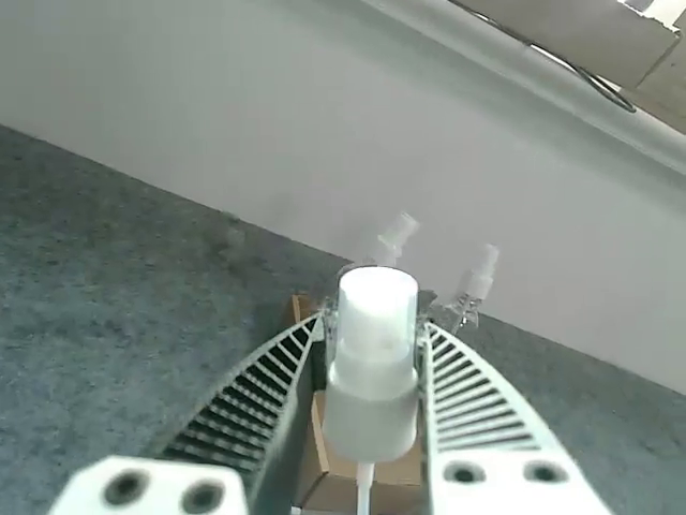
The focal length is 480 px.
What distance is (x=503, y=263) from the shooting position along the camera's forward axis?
53.5cm

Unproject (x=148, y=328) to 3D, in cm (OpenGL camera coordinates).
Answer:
(-14.0, -5.2, -35.1)

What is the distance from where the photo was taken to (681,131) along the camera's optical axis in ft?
1.353

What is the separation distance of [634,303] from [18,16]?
0.679m

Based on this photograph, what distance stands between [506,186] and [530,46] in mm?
147

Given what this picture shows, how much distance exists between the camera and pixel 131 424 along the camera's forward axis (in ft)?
0.957

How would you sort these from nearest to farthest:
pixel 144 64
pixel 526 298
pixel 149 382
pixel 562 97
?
pixel 149 382 → pixel 562 97 → pixel 144 64 → pixel 526 298

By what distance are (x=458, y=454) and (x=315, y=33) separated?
0.397 meters

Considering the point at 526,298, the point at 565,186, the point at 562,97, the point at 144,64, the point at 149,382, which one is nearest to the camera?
the point at 149,382

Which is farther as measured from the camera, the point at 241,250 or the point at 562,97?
the point at 241,250

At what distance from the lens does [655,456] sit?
1.618 feet

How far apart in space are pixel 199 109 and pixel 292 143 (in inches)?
3.52

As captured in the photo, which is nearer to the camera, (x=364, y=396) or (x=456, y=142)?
(x=364, y=396)

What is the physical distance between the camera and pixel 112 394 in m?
0.301

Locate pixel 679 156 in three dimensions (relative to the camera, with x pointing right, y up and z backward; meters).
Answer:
(0.283, 0.085, -0.407)

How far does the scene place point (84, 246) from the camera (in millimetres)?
388

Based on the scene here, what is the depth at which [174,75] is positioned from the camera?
434mm

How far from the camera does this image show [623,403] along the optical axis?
21.64 inches

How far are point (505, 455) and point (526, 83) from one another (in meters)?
0.376

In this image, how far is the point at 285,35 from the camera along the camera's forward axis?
0.410 metres

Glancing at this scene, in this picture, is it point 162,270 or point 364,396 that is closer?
point 364,396

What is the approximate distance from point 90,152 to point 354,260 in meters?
0.289

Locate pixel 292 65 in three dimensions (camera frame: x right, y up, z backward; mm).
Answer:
(-44, 168, -425)
